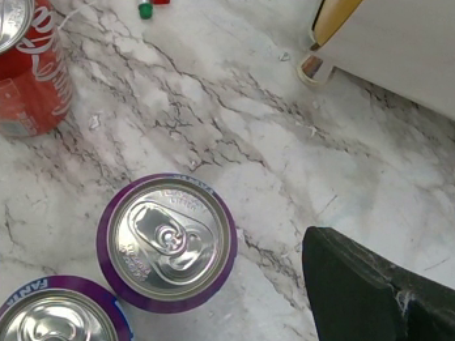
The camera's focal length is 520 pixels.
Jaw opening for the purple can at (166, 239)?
6.2 cm.
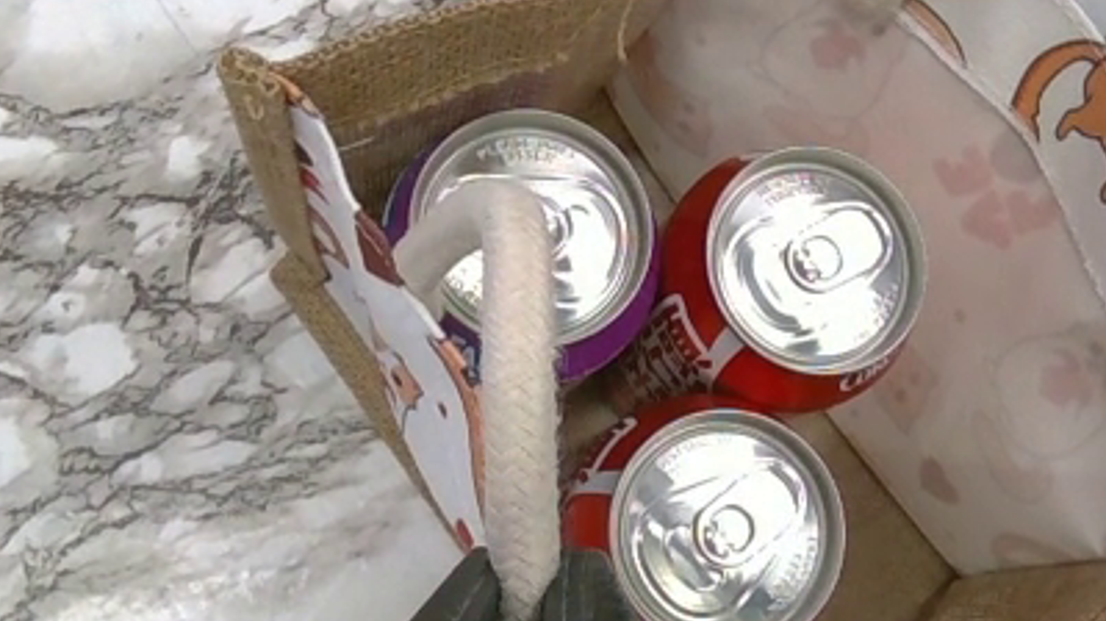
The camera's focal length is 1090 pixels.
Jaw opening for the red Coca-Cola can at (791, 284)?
6.1 cm.
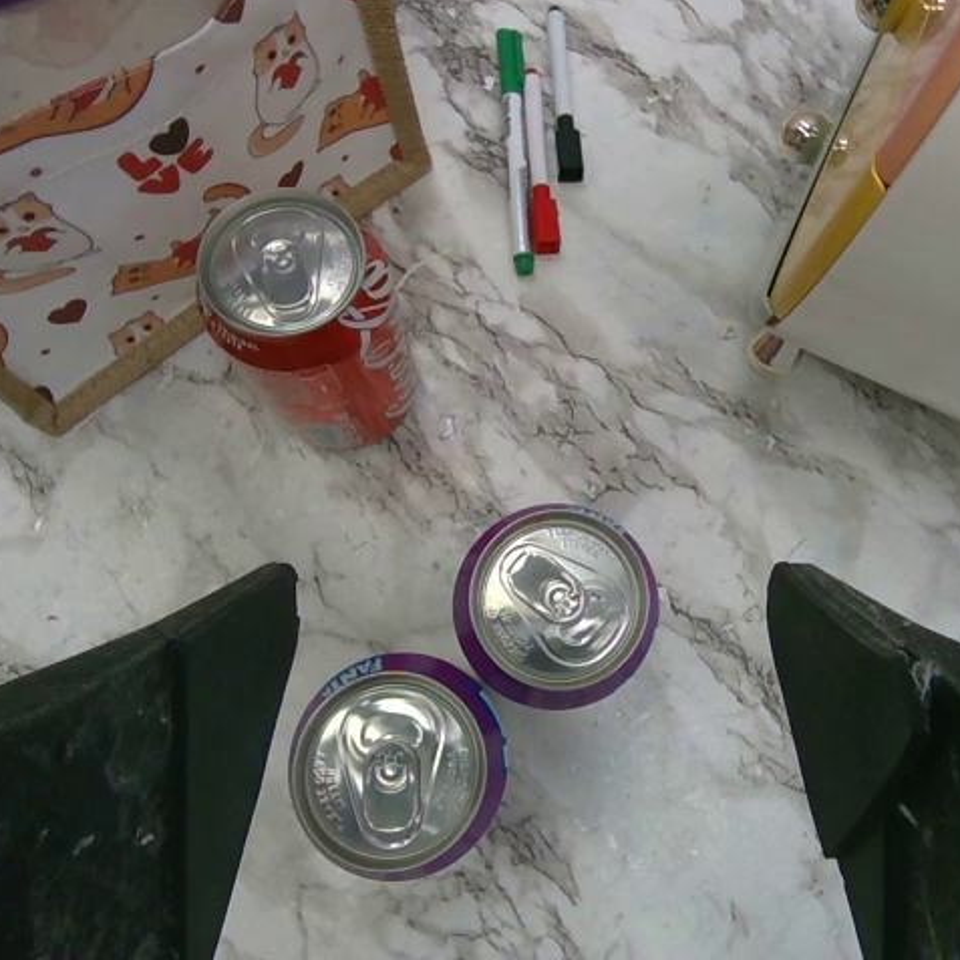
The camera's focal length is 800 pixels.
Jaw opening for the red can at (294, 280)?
6.0 cm.
